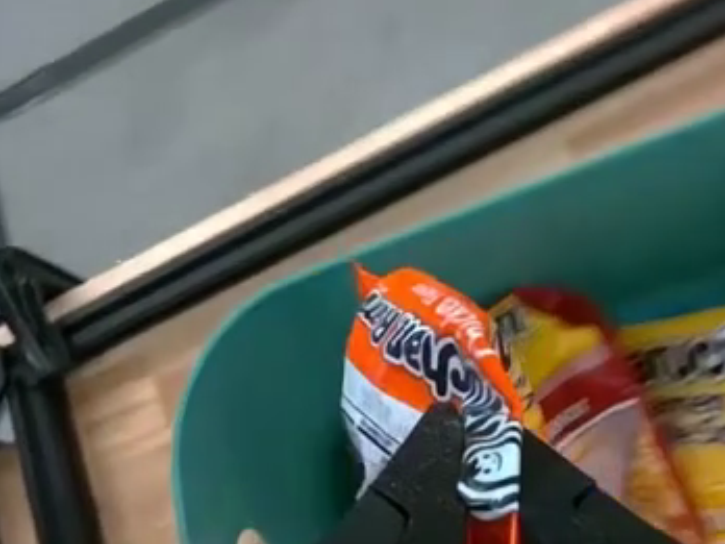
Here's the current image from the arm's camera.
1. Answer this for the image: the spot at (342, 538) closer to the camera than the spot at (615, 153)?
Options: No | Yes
Yes
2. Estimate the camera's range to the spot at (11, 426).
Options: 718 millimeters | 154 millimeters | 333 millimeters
333 millimeters
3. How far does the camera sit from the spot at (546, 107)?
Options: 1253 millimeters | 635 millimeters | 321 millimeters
321 millimeters
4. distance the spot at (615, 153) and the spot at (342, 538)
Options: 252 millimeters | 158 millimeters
158 millimeters
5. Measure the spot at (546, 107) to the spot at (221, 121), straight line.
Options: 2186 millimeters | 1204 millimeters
1204 millimeters
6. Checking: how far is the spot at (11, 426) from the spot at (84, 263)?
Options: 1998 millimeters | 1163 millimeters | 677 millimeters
1163 millimeters
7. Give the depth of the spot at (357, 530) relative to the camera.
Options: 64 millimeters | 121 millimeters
64 millimeters
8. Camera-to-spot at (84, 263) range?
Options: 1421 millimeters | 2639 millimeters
1421 millimeters
